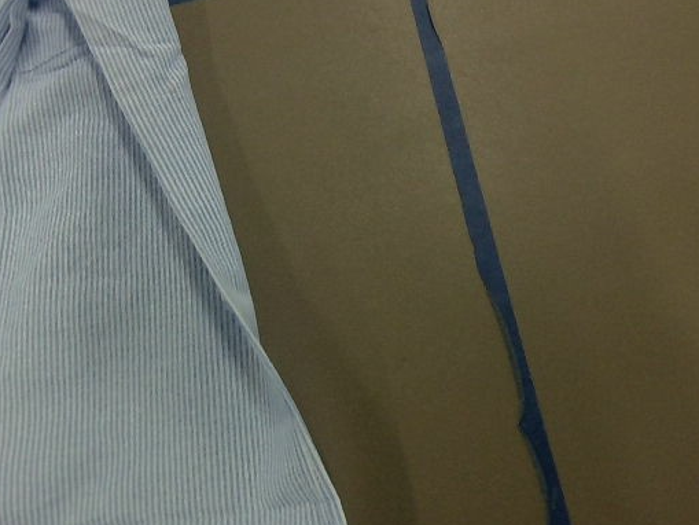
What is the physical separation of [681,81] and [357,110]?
14.4 centimetres

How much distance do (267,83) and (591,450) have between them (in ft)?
0.727

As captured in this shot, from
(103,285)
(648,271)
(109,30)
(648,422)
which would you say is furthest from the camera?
(109,30)

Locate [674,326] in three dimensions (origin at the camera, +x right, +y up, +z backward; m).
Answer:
(0.127, -0.025, -0.254)

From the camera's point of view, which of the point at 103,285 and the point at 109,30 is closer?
the point at 103,285

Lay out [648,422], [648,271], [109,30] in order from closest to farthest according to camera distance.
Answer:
[648,422] < [648,271] < [109,30]

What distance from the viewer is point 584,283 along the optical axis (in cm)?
26.4

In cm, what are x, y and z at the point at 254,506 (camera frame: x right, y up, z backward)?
(-3.7, -9.6, -24.6)

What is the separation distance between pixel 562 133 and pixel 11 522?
0.288 metres

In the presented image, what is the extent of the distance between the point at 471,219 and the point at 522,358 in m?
0.064

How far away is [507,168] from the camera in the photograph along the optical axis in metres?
0.286

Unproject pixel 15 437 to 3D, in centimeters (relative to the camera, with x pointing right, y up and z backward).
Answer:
(-14.4, -7.6, -26.6)

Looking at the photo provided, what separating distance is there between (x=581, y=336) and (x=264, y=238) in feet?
0.461

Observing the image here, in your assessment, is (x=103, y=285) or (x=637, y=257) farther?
(x=103, y=285)

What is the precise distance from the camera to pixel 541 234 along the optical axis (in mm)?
273

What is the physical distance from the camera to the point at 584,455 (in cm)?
24.1

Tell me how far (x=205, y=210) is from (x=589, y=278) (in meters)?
0.164

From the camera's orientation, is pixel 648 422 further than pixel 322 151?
No

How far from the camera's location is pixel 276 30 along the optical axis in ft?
1.081

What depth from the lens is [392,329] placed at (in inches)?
10.49

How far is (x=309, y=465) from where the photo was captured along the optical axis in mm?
232

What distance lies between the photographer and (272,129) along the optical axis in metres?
0.309

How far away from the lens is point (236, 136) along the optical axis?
31.0 centimetres
